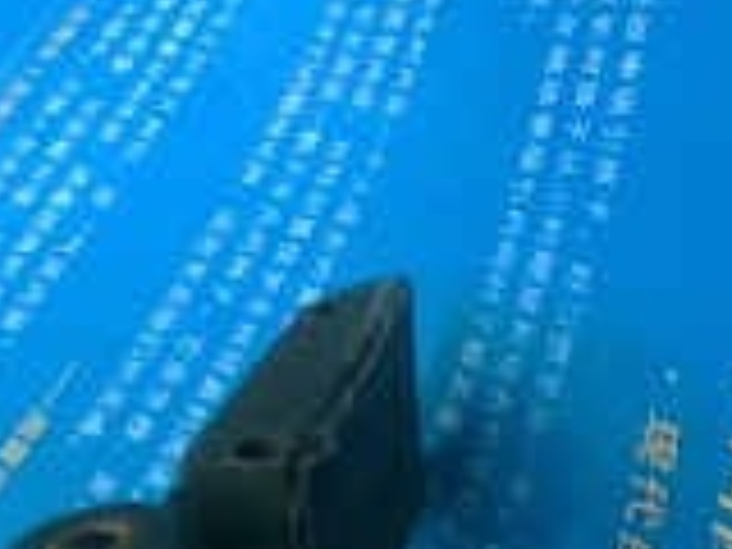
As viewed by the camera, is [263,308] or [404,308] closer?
[404,308]

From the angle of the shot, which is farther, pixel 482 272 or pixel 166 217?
pixel 166 217

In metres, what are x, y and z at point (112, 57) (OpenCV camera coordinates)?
(-0.040, -0.036, 0.178)

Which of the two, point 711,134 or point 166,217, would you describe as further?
point 166,217

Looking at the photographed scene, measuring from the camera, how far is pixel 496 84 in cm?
12.9

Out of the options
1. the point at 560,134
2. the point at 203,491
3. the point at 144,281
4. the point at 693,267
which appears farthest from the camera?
the point at 144,281

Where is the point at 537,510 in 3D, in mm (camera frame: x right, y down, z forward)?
(16, 22, 93)

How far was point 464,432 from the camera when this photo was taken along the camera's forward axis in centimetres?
10.0

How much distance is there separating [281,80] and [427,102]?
0.099 ft

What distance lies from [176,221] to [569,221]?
0.200 ft

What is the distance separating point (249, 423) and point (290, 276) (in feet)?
0.174

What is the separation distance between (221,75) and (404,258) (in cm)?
5.8

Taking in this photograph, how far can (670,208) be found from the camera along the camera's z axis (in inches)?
3.87

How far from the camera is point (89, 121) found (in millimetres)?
172

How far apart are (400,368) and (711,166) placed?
0.037 metres

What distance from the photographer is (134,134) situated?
0.537 ft

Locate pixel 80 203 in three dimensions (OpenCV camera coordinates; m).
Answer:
(-0.040, -0.010, 0.157)

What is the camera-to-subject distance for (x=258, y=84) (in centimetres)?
15.8

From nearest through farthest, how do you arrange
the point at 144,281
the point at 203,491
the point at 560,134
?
the point at 203,491 < the point at 560,134 < the point at 144,281

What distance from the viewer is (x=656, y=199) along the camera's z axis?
0.329ft

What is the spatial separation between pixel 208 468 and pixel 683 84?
6.5 cm

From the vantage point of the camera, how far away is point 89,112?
0.571 feet

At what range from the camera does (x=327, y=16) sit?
0.523ft
